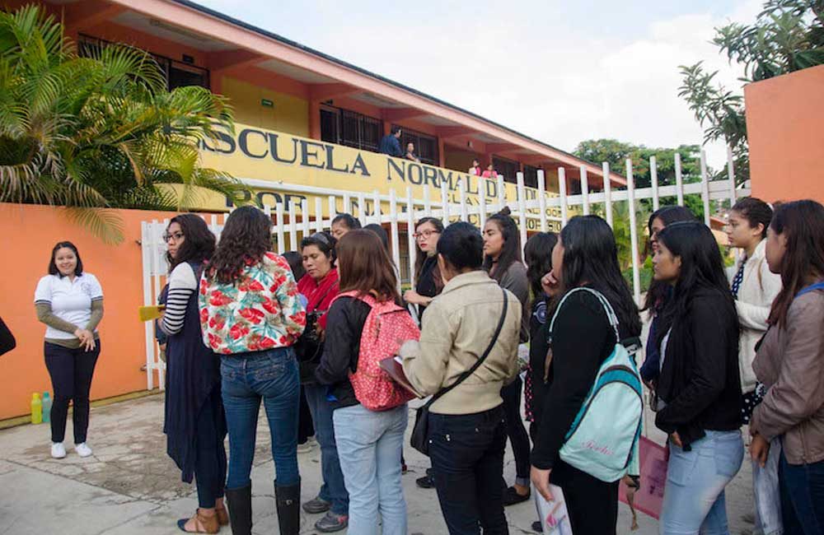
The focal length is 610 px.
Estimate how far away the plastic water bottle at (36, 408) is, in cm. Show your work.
Edge pixels: (36, 392), (36, 424)
Physical size ≈ 32.7 cm
Apparent size = 424 − 392 = 32 px
Distance from the camera = focal length × physical size / apparent size = 610 × 32.7 / 32 = 623.3 cm
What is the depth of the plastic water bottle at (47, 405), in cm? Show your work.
Edge pixels: (46, 391), (46, 422)
Physical size ≈ 32.3 cm
Apparent size = 422 − 391 = 31 px
Distance from the camera = focal length × physical size / apparent size = 610 × 32.3 / 31 = 635.6 cm
